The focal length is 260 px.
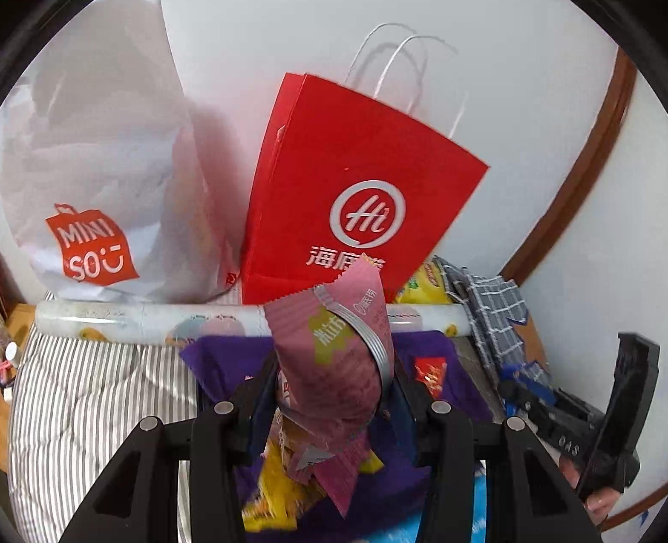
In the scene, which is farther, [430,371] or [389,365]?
[430,371]

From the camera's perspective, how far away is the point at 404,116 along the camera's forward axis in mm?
207

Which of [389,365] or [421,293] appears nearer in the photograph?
[389,365]

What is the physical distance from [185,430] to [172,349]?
212 millimetres

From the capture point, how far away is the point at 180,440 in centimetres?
5.7

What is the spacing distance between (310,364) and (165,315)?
20.8cm

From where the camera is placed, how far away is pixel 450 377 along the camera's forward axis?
0.320 metres

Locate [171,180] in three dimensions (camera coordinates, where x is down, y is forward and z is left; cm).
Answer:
(-7.3, 16.6, 12.4)

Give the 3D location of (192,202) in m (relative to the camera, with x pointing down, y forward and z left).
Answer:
(-0.065, 0.211, 0.129)

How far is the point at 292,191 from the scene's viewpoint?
236 mm

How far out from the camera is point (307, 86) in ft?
0.558

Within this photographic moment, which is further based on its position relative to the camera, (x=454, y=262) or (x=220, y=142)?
(x=454, y=262)

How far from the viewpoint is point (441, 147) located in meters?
0.233

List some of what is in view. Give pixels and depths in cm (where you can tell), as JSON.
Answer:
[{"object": "white plastic bag", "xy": [93, 186]}, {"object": "pink snack packet", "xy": [336, 357], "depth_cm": 7.6}]

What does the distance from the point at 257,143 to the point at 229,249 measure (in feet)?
0.474

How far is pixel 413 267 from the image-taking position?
34.7 cm

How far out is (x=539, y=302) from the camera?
21.72 inches

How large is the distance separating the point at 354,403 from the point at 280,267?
0.229 meters
